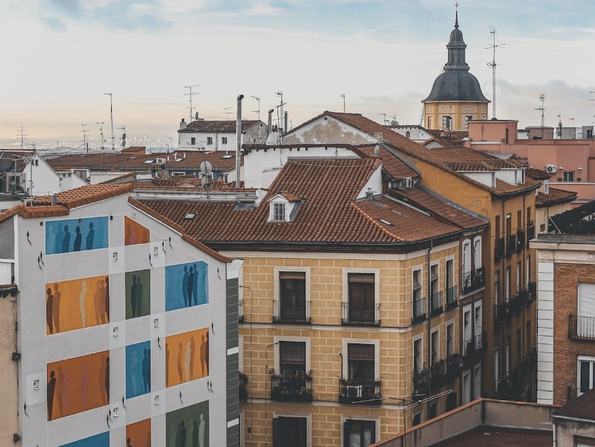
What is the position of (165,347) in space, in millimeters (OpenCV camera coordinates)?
(-3564, 3336, 33010)

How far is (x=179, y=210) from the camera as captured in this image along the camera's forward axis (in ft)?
145

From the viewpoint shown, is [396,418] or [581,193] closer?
[396,418]

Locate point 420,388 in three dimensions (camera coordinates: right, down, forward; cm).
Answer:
(420, 564, 4174)

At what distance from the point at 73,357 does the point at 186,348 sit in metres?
4.67

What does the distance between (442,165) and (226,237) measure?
1280cm

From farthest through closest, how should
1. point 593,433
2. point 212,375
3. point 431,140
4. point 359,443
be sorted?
point 431,140 → point 359,443 → point 212,375 → point 593,433

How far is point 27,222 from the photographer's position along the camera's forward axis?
2853 centimetres

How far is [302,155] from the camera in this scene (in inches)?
1886

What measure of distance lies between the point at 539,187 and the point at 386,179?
20.7 meters

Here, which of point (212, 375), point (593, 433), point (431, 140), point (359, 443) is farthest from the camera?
point (431, 140)

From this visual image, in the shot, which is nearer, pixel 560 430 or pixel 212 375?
pixel 560 430

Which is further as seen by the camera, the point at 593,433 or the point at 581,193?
the point at 581,193

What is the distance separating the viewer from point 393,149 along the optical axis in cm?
5146

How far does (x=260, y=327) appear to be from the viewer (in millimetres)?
41722

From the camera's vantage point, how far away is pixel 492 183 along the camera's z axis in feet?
169

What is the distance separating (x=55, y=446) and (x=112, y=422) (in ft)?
7.08

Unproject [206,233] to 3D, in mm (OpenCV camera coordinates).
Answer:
(-3151, 360, 42196)

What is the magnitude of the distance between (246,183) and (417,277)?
381 inches

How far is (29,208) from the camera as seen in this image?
28.6m

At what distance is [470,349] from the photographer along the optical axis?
47.2 metres

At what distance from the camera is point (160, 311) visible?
1297 inches

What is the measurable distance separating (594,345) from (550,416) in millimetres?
2549
